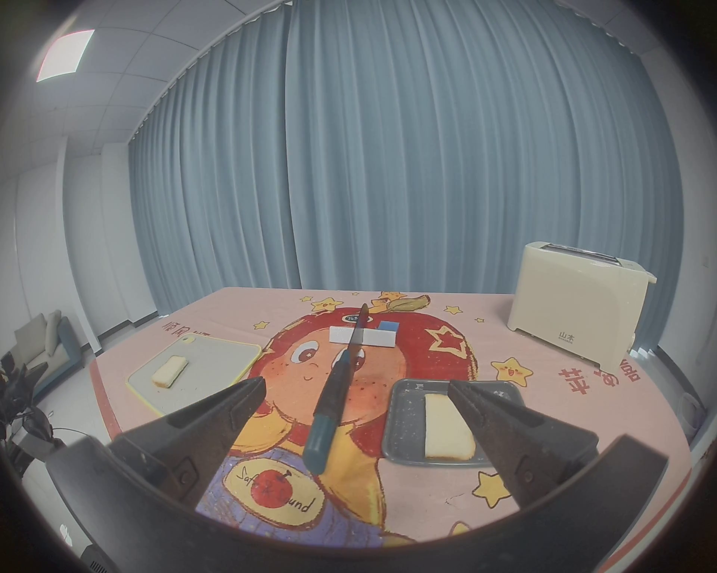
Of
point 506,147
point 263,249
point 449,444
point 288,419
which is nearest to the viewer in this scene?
point 449,444

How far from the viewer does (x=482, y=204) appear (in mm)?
774

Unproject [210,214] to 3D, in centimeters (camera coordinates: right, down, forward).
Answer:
(-117.4, -57.9, 125.8)

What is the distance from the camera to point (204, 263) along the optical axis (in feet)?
4.805

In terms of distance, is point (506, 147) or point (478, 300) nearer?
point (478, 300)

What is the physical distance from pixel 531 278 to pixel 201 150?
2.015 m

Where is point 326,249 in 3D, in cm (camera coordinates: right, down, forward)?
(-18.5, -21.6, 108.2)

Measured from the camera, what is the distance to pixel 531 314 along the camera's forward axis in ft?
0.865

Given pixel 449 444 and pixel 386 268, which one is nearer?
pixel 449 444

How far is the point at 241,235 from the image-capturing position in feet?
4.013

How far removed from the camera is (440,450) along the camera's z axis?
5.41 inches

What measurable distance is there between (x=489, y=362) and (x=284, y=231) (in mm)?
1143

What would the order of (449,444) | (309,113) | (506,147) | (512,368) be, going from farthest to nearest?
(309,113) → (506,147) → (512,368) → (449,444)

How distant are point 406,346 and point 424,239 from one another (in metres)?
0.729

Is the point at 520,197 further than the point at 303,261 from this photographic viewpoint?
No

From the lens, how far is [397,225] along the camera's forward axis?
0.928 metres

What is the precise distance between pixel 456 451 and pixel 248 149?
1.543 m

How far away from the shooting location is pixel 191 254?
4.839 ft

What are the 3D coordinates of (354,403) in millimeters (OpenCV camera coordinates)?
(-5, 140, 212)

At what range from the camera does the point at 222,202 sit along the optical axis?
1180 millimetres

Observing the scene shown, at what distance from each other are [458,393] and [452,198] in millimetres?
948

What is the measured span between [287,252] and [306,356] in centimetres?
95.4

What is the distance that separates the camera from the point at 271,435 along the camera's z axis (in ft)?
0.561
